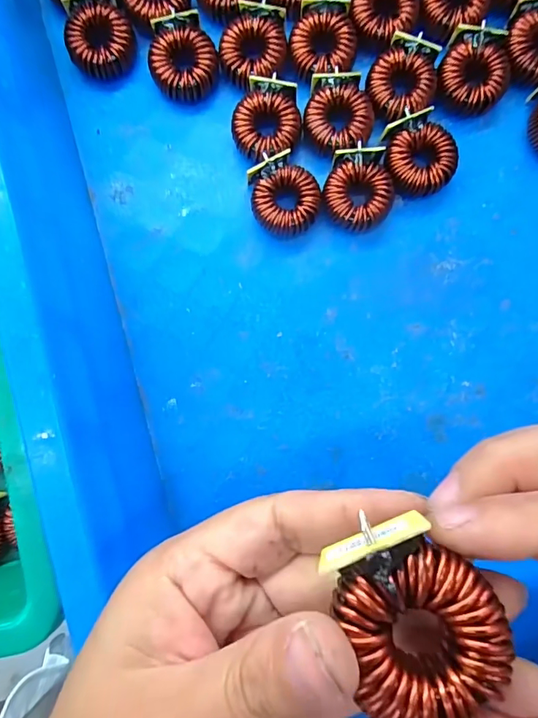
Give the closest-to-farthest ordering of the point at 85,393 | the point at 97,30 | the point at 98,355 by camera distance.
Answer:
the point at 85,393 < the point at 98,355 < the point at 97,30

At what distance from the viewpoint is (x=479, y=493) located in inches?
4.23

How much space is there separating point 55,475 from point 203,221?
156 mm

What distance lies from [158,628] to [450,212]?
239 mm

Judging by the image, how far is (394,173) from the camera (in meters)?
0.234

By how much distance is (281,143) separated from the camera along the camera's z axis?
236 mm

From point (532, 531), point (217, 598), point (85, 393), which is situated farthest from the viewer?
point (85, 393)

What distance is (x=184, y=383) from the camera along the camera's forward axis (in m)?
0.245

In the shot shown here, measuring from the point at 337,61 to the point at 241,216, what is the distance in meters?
0.096

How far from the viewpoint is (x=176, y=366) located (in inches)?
9.65

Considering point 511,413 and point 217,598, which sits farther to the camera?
point 511,413

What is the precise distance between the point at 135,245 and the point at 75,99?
0.299 feet

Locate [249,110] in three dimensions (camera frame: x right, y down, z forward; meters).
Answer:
(-0.011, -0.133, 0.238)

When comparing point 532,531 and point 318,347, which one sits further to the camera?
point 318,347

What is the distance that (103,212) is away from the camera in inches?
9.79

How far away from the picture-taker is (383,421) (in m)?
0.243

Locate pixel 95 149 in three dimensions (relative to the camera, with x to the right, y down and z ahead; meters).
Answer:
(-0.098, -0.118, 0.252)

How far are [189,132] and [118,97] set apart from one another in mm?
46

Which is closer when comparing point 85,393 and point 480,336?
point 85,393

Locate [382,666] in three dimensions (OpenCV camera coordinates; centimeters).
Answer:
(2.3, 6.3, 9.2)

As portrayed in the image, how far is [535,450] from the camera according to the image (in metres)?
0.106

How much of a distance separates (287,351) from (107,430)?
0.103 metres

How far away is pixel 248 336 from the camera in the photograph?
24.7 centimetres
